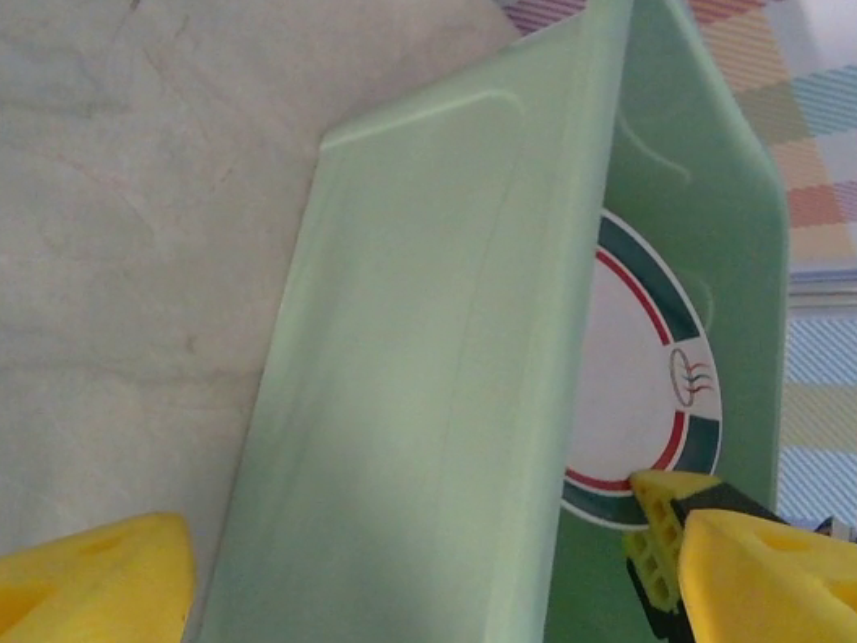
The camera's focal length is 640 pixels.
Vertical direction of the mint-green rectangular plastic bin at pixel (395, 536) from the plate at pixel (646, 390) in the frame: down
the mint-green rectangular plastic bin at pixel (395, 536) is the destination; in depth from the camera, the plate at pixel (646, 390) goes closer
direction to move the plate at pixel (646, 390) to reach the mint-green rectangular plastic bin at pixel (395, 536), left or right: left
